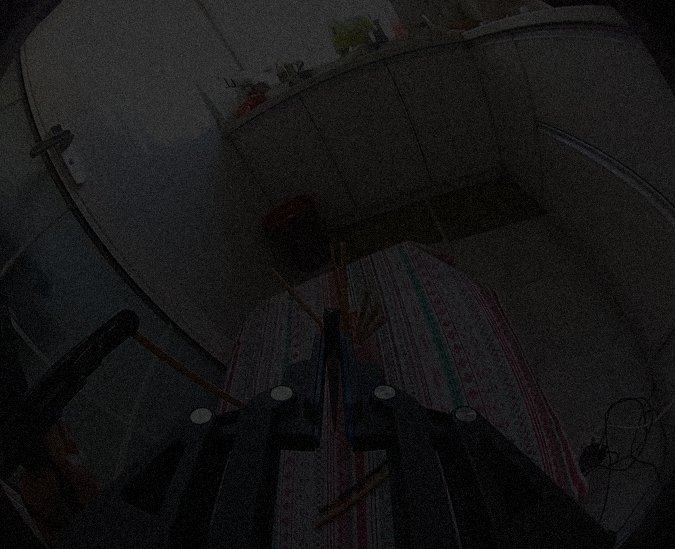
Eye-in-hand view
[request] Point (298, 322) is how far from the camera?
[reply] 609 mm
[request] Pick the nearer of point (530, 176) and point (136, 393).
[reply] Point (136, 393)
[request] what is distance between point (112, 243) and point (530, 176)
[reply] 1361 mm
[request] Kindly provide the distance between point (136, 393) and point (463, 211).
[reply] 1300 mm
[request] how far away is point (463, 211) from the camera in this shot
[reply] 1047 mm
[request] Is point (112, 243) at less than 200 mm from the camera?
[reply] No
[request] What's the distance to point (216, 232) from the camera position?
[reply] 871 mm
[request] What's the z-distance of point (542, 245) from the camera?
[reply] 707 mm
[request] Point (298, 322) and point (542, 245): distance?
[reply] 871 mm
